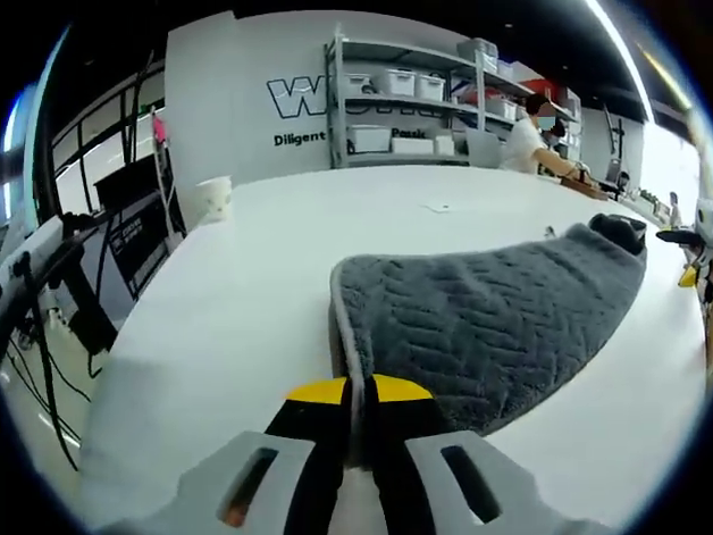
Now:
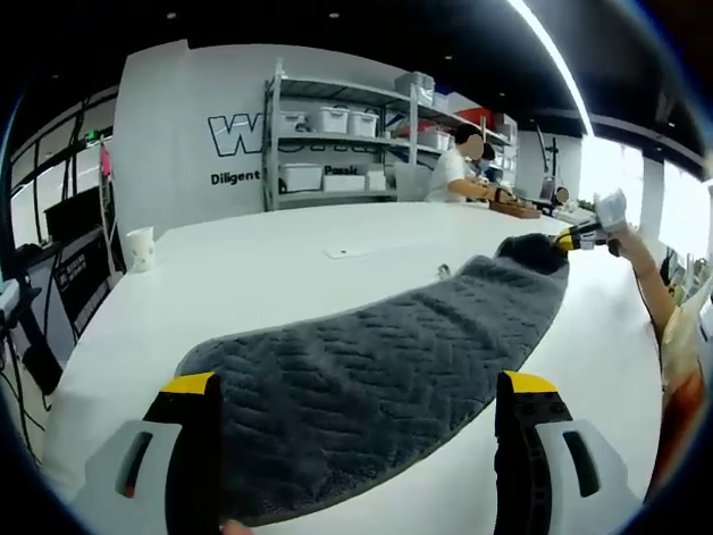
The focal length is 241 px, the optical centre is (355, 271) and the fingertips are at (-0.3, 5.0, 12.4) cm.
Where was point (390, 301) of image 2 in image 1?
[517, 247]
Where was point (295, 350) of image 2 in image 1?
[453, 276]
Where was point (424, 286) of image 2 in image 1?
[539, 241]
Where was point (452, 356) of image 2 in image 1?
[576, 298]
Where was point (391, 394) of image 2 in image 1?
[542, 321]
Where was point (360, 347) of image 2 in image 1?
[507, 280]
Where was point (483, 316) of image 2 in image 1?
[591, 273]
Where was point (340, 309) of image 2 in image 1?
[469, 250]
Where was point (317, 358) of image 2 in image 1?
[474, 285]
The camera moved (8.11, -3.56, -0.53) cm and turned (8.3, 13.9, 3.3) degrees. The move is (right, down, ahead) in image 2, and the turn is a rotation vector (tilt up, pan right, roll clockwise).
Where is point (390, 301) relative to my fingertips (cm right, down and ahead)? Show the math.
In image 1: (517, 247)
Lens distortion: too large to triangulate
Depth ≈ 28.8 cm
Right of the camera = (x - centre x) * depth / focal length = (390 - 355) * 28.8 / 241 = 4.2 cm
Down from the camera = (y - centre y) * depth / focal length = (301 - 271) * 28.8 / 241 = 3.6 cm
Offset = (right, down, depth) - fingertips = (4.2, 3.6, 28.8) - (-0.3, 5.0, 12.4) = (4.5, -1.4, 16.4) cm
If I closed now, would that point be between the fingertips? no
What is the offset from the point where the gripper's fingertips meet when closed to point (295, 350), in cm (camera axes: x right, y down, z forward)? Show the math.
In image 1: (453, 276)
Lens distortion: too large to triangulate
Depth ≈ 20.3 cm
Right of the camera ≈ -5.4 cm
Down from the camera ≈ 7.1 cm
Offset = (right, down, depth) - fingertips = (-5.4, 7.1, 20.3) - (-0.3, 5.0, 12.4) = (-5.1, 2.1, 7.9) cm
If I closed now, would that point be between the fingertips? no
